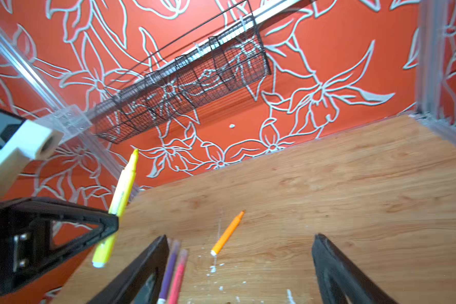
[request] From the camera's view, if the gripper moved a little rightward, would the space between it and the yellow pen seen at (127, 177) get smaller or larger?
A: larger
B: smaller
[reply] A: larger
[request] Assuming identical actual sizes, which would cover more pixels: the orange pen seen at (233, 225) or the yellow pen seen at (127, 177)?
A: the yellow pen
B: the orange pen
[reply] A: the yellow pen
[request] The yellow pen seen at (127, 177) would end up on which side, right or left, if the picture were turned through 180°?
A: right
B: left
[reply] A: right
